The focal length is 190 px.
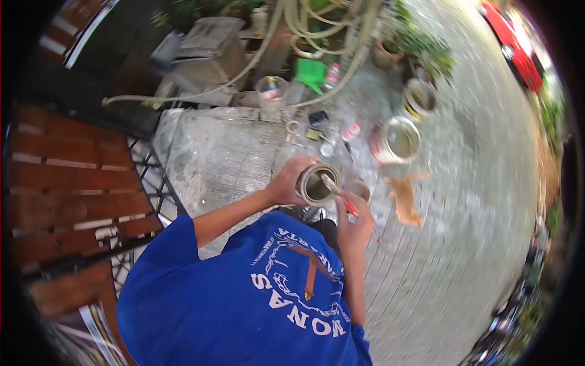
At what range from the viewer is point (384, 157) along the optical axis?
4.175 feet

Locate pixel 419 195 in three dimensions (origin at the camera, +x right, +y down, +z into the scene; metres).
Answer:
(1.270, 0.123, 1.511)

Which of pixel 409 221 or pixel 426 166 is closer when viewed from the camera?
pixel 409 221

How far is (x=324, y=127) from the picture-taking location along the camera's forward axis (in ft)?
5.030

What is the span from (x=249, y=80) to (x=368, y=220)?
5.667 feet

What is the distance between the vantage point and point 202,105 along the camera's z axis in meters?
1.551

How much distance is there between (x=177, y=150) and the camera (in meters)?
1.411

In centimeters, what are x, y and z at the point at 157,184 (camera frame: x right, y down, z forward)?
(-109.9, 1.1, 127.9)

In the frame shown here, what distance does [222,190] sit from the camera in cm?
149.3

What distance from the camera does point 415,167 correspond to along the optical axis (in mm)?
1509

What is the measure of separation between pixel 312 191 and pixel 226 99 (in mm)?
1464

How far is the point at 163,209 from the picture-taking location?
3.364 ft

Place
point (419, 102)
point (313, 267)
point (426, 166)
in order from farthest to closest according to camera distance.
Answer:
1. point (426, 166)
2. point (419, 102)
3. point (313, 267)

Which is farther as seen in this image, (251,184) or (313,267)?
(251,184)

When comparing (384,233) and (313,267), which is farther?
(384,233)

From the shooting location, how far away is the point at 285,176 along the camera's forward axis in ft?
1.380

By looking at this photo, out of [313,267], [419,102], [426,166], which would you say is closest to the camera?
[313,267]

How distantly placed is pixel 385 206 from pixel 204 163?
1.630 m

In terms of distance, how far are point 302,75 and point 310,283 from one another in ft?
5.123

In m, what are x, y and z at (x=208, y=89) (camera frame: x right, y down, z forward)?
(-0.794, -0.908, 1.543)

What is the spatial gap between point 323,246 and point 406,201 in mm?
1009

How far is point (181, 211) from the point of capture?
1.240 metres

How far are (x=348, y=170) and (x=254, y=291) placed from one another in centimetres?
145.0
